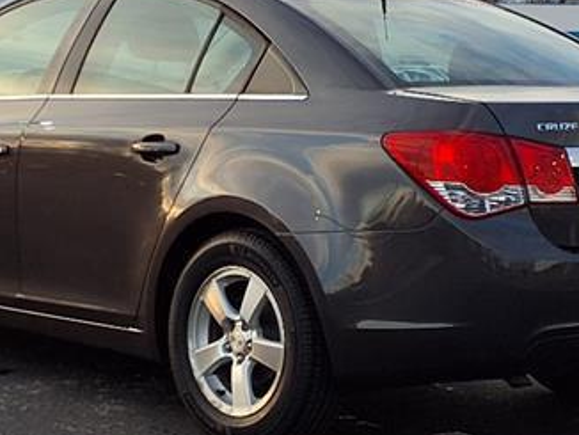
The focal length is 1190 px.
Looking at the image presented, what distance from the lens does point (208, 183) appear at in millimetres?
3877

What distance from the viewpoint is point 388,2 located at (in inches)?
175

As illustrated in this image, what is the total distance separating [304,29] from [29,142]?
1.21 m

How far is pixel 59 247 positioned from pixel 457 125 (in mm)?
1667

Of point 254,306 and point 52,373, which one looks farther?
point 52,373

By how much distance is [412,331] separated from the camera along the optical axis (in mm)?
3474

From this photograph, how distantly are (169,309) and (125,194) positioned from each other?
0.43 m

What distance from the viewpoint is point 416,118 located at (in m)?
3.51

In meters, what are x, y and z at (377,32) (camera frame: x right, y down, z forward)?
(0.30, -0.63, 4.07)

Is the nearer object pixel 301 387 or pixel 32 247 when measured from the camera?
pixel 301 387

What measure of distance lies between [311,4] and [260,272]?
1.02 m

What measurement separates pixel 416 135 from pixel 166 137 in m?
0.99

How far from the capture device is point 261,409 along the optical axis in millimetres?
3783

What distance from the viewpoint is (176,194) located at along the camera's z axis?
13.0 ft

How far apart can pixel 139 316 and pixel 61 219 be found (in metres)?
0.51

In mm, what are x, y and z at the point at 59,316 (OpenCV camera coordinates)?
(-853, 368, 4409)

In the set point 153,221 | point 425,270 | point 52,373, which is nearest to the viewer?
point 425,270

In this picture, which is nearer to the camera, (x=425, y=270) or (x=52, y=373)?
(x=425, y=270)

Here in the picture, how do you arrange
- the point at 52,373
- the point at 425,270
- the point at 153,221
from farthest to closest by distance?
the point at 52,373
the point at 153,221
the point at 425,270

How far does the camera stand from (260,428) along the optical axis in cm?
378

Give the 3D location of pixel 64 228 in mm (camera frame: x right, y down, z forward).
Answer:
(-823, 39, 4344)

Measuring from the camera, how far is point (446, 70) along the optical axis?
13.0 ft

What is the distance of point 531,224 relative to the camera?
11.2ft
